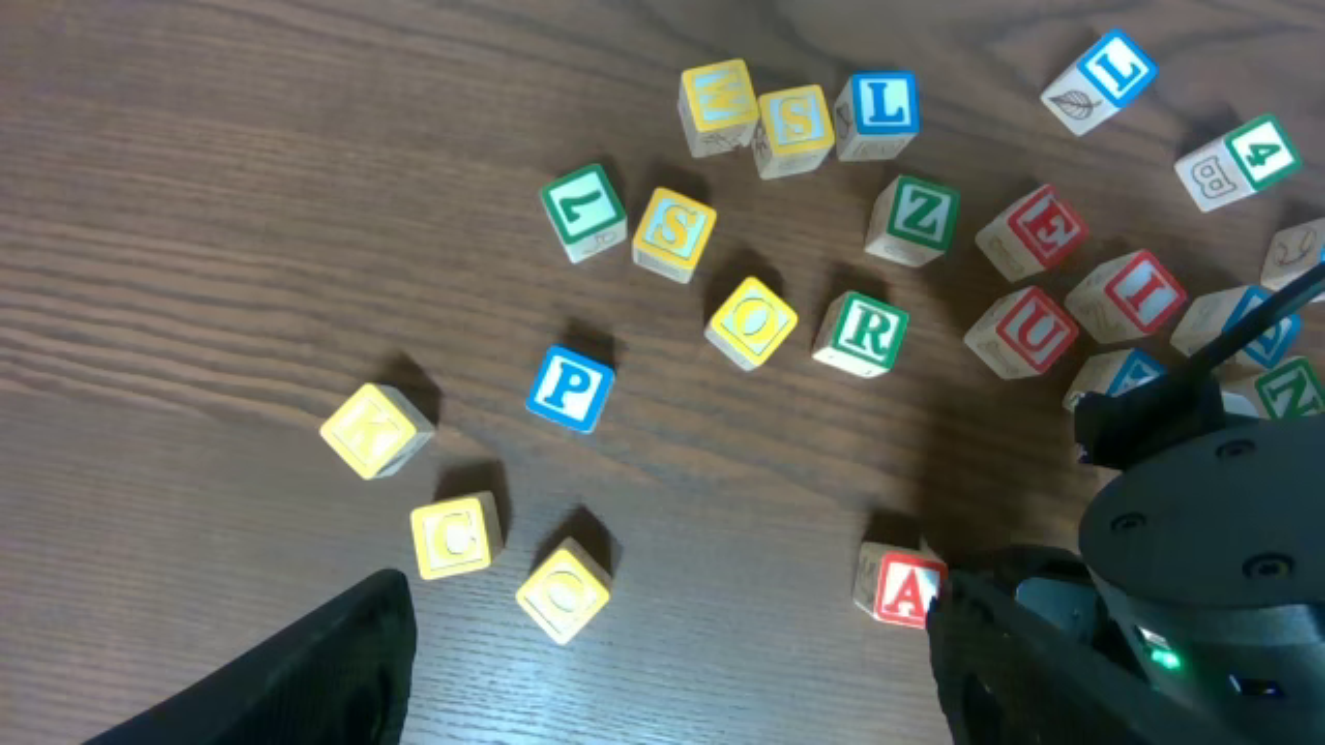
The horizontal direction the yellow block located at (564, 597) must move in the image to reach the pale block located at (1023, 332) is right.
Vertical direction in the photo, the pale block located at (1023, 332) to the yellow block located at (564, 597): down.
